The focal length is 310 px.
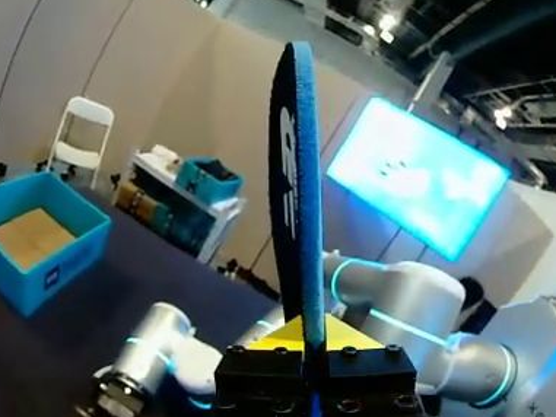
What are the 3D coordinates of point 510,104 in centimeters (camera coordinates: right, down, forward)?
(500.3, -228.8, 505.8)

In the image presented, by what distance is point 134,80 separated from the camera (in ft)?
7.513

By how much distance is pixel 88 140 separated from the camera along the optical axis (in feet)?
7.655

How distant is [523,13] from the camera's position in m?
2.560

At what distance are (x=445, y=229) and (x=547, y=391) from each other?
1.510 meters

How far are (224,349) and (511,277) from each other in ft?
8.376

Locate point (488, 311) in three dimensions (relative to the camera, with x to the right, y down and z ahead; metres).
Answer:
(1.679, 0.869, 1.991)

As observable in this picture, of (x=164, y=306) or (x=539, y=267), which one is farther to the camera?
(x=539, y=267)

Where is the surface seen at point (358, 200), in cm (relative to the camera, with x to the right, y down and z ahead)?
(56.3, -5.5, 212.2)

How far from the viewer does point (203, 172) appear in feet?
5.786

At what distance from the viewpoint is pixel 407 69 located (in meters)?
6.155

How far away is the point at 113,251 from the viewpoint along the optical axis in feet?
2.926

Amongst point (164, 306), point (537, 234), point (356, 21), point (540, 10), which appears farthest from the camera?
point (356, 21)

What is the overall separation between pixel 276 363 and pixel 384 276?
1.188 feet

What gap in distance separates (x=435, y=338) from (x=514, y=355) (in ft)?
0.719

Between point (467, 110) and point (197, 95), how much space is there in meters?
6.272

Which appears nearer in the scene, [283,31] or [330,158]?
[330,158]

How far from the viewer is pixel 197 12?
2.267m

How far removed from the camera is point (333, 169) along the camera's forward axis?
2.082 metres

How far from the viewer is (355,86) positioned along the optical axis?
7.094 ft

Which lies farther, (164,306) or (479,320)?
(479,320)

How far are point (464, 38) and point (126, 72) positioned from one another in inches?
212.58

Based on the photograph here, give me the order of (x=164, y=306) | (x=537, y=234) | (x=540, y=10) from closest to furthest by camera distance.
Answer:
(x=164, y=306), (x=537, y=234), (x=540, y=10)
